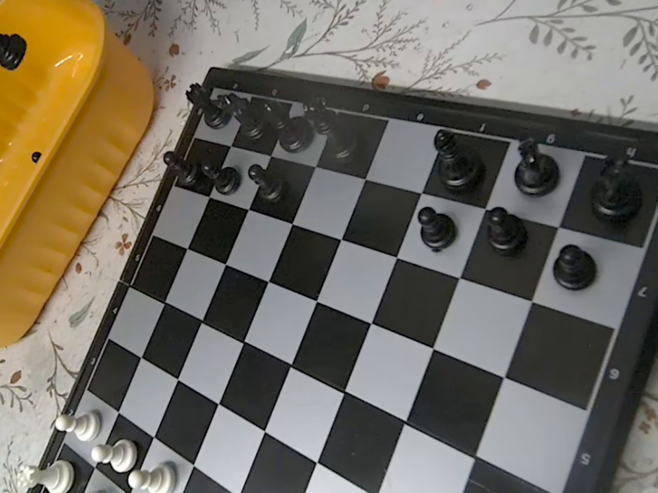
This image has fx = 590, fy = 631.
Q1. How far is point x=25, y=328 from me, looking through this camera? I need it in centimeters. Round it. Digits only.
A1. 40

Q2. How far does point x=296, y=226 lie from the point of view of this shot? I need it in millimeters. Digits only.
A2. 315

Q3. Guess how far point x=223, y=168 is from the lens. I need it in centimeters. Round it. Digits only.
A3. 35

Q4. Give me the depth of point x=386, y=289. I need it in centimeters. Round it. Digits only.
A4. 28

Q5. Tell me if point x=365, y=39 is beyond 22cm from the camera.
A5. yes

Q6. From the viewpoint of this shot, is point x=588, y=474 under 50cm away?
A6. yes

